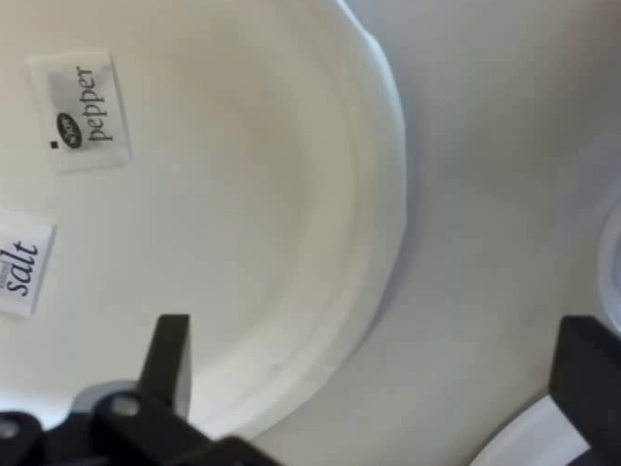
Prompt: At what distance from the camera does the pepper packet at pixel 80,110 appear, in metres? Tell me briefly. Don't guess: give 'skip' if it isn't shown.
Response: I'd say 0.220 meters.

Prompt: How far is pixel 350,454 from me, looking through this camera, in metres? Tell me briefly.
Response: The camera is 0.309 meters from pixel 350,454.

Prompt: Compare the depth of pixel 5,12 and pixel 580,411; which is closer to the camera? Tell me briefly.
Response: pixel 580,411

